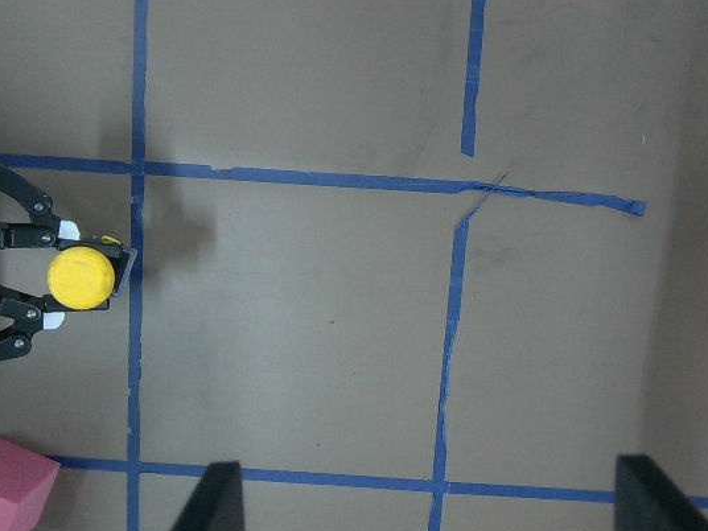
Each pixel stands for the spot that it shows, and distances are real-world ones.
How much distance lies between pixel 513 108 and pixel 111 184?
302 mm

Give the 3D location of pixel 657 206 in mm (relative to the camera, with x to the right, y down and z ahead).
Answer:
(226, -44, 448)

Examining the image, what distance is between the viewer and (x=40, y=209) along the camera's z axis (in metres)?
0.361

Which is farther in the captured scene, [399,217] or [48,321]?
[399,217]

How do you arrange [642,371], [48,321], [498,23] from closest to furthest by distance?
[48,321], [498,23], [642,371]

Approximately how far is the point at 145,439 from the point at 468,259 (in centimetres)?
29.0

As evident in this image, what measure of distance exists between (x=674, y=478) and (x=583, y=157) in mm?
268

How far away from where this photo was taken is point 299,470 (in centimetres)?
49.5

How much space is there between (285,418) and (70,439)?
0.567ft

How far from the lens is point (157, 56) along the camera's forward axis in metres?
0.445

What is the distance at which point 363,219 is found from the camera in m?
0.459

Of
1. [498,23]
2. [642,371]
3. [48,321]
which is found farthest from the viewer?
[642,371]

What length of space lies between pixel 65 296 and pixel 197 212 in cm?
12.3

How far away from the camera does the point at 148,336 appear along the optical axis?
0.481 metres

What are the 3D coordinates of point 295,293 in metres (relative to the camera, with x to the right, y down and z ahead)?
(-0.045, 0.022, 0.470)

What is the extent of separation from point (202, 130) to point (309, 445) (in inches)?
10.10

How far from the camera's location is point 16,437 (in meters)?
0.500

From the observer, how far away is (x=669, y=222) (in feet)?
1.475

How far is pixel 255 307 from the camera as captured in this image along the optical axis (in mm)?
473

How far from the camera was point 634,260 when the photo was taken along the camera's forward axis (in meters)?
0.456

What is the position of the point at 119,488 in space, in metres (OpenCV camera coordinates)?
(-0.188, 0.179, 0.504)

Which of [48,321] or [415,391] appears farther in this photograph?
[415,391]
